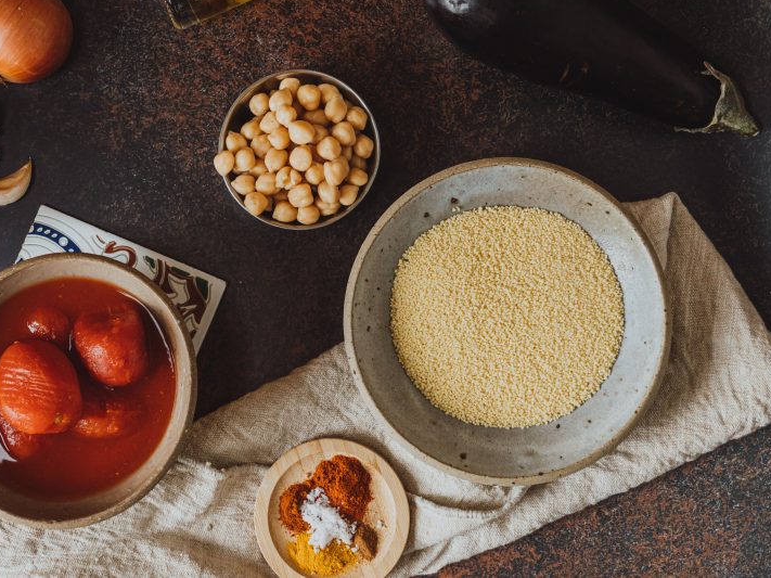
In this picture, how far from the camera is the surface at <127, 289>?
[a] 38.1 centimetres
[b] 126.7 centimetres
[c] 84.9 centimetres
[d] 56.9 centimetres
d

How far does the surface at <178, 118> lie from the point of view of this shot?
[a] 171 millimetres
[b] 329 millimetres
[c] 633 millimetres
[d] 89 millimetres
c

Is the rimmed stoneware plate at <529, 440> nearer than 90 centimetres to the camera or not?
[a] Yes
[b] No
a

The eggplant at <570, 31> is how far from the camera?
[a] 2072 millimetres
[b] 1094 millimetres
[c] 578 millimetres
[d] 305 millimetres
c

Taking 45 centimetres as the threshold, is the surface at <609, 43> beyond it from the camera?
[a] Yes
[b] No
a

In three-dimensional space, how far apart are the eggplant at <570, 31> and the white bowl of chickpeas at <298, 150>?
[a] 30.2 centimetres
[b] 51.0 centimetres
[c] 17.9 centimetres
c

